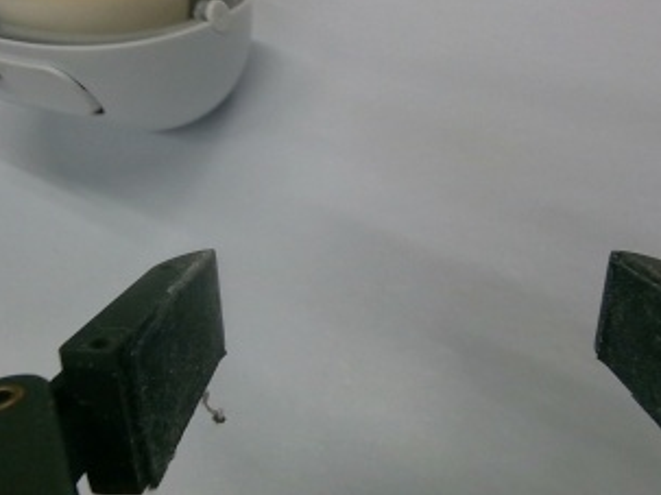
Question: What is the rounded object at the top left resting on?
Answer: A pale, plain surface

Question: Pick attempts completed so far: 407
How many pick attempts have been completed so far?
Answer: 407 pick attempts

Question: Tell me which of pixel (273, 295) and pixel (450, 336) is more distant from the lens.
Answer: pixel (273, 295)

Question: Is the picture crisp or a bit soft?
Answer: The picture is a bit soft and grainy, without much fine detail.

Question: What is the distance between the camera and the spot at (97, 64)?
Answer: 14.9 centimetres

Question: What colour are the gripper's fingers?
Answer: The gripper's fingers are a very dark, blackish colour.

